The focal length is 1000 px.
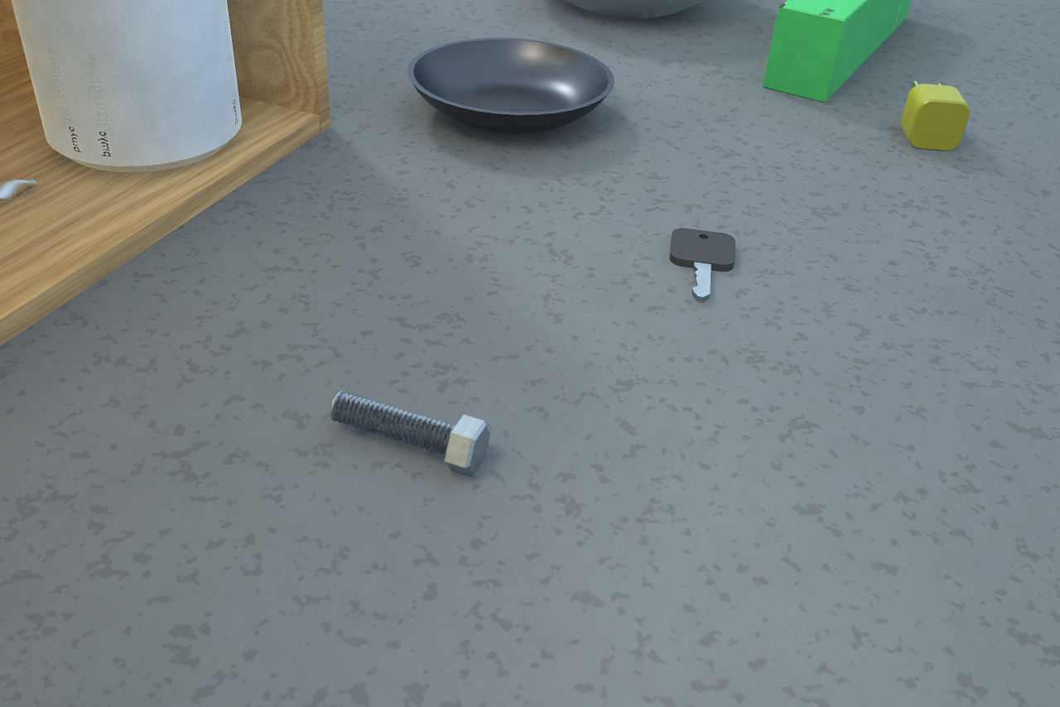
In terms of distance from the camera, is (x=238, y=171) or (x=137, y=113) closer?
(x=137, y=113)

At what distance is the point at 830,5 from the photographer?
0.55 meters

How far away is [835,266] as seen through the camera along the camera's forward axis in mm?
415

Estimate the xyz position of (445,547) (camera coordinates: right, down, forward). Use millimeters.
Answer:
(-23, 54, 279)

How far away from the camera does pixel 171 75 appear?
0.41 metres

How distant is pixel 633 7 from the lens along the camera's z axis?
63.2 cm

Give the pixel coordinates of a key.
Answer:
(702, 256)

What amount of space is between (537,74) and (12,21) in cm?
28.3

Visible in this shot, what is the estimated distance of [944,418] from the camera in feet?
1.11

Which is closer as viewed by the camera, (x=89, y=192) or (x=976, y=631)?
(x=976, y=631)

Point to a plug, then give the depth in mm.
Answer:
(934, 117), 504 mm

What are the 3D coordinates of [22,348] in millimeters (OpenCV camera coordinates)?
(-173, -2, 341)

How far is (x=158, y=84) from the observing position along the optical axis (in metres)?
0.41

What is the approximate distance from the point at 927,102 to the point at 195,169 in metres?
0.35

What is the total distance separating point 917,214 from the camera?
0.46m

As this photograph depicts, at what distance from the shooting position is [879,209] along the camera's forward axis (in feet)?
1.50

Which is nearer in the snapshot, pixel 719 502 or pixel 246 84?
pixel 719 502

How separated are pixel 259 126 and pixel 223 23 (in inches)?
2.35

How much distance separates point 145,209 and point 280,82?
11.6 cm
